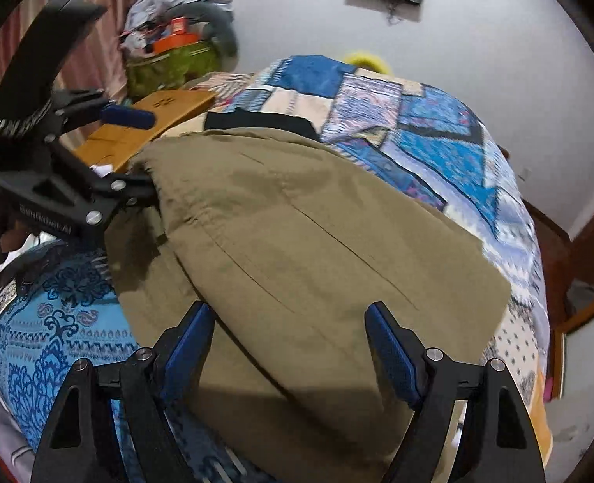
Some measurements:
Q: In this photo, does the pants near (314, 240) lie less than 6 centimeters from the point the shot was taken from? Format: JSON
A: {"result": false}
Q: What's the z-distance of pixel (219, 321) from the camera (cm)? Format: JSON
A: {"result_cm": 11.2}
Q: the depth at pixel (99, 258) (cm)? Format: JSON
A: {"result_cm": 13.9}
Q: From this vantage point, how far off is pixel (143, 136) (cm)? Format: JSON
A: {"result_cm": 49.6}
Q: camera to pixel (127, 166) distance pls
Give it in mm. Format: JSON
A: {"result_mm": 447}
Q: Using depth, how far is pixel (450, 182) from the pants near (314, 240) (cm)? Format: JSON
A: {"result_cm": 30.4}
